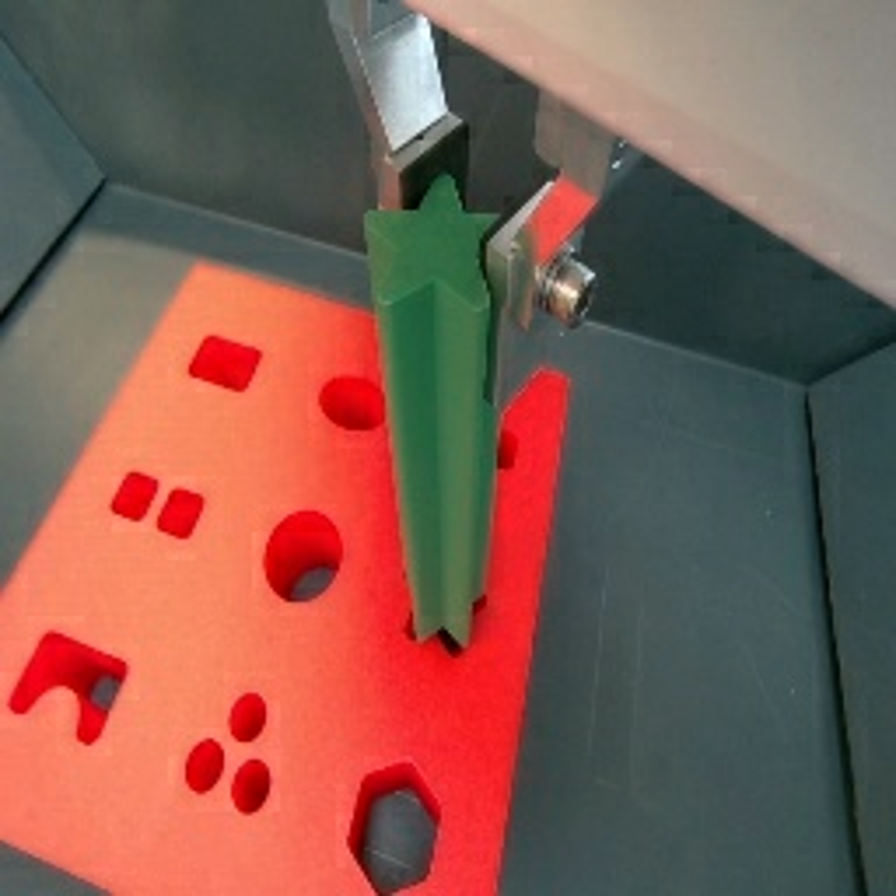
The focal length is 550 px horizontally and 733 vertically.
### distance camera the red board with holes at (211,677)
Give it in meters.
About 0.228 metres

